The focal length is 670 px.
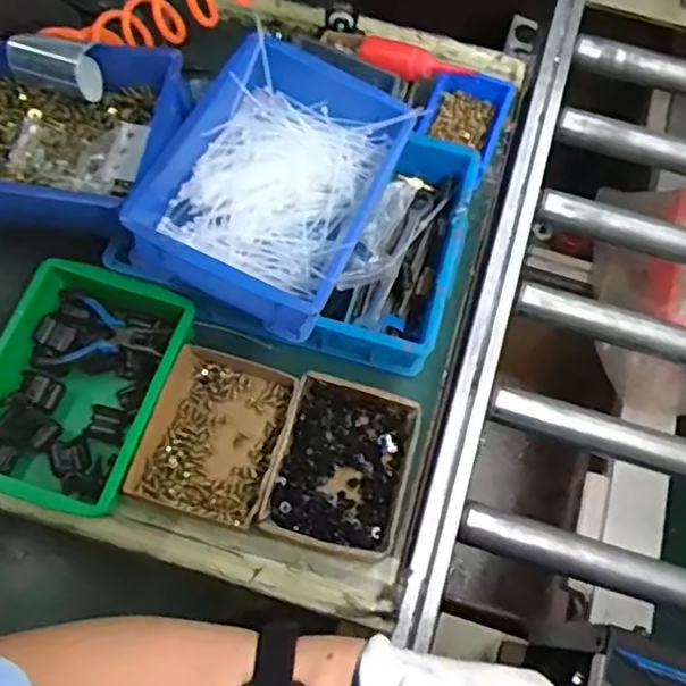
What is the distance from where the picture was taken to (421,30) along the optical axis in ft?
3.234

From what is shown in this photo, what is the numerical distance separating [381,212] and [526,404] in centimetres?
28.8

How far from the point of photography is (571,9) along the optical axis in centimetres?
103.2

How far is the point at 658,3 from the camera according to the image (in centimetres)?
102.3

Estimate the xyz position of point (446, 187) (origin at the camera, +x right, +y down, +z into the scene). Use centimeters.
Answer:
(13.0, -19.4, 83.2)

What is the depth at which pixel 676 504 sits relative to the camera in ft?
4.784

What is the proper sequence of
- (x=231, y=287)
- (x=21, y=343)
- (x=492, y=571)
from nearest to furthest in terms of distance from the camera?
(x=231, y=287)
(x=21, y=343)
(x=492, y=571)

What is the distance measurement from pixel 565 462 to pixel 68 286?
1.179 meters

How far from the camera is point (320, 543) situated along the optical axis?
2.269ft

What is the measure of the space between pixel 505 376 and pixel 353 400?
568 millimetres

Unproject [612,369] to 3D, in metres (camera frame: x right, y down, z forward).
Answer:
(0.428, 0.042, 1.056)

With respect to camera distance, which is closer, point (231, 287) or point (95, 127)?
point (231, 287)

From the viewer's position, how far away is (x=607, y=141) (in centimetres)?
97.0

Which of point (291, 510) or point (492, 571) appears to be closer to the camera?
point (291, 510)

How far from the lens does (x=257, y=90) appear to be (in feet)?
2.491

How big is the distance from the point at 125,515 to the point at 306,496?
0.630 feet

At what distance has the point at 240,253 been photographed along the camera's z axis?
0.692 m

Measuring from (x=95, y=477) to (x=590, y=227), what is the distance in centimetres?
71.3

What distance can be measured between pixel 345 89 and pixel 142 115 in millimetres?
238

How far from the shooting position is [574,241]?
58.53 inches

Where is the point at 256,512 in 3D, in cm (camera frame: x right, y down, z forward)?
(-8.9, 17.4, 68.0)

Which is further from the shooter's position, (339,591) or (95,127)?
(95,127)

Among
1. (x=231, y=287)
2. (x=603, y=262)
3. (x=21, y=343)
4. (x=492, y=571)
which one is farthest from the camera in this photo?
(x=492, y=571)
